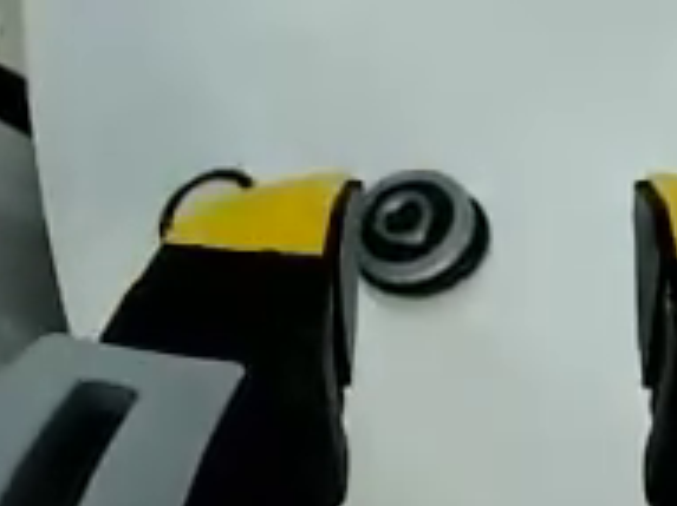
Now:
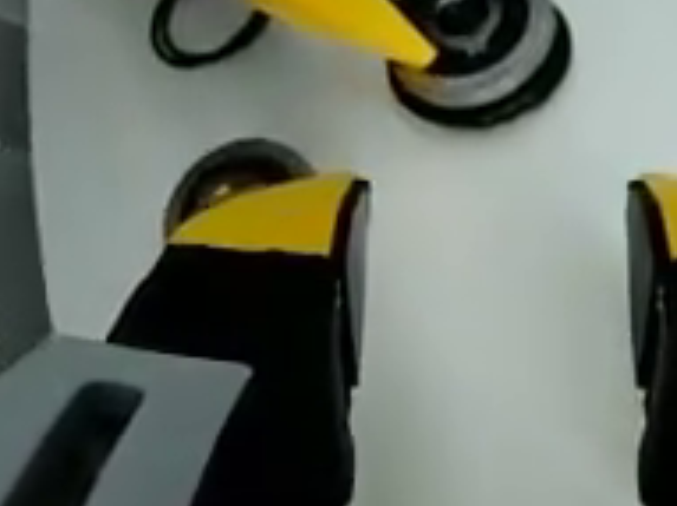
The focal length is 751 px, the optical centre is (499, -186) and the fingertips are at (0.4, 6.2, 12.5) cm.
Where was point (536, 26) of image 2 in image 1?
[461, 220]
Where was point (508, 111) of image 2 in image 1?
[448, 280]
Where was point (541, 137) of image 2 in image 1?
[475, 297]
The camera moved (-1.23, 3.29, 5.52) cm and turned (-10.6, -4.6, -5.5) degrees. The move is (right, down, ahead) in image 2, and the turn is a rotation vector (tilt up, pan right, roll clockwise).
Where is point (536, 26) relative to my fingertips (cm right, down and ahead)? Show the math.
In image 1: (461, 220)
Lens distortion: too large to triangulate
Depth ≈ 16.4 cm
Right of the camera ≈ 0.8 cm
Down from the camera ≈ 4.8 cm
From the fingertips = (right, down, depth) - fingertips = (0.8, 4.8, 16.4) - (0.4, 6.2, 12.5) = (0.4, -1.4, 3.9) cm
If I closed now, would that point be between the fingertips? no
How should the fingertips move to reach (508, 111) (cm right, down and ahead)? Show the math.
In image 1: (448, 280)
Lens distortion: too large to triangulate
Depth ≈ 16.0 cm
Right of the camera ≈ 0.2 cm
Down from the camera ≈ 6.7 cm
From the fingertips = (right, down, depth) - fingertips = (0.2, 6.7, 16.0) - (0.4, 6.2, 12.5) = (-0.2, 0.5, 3.5) cm
If I closed now, would that point be between the fingertips? no
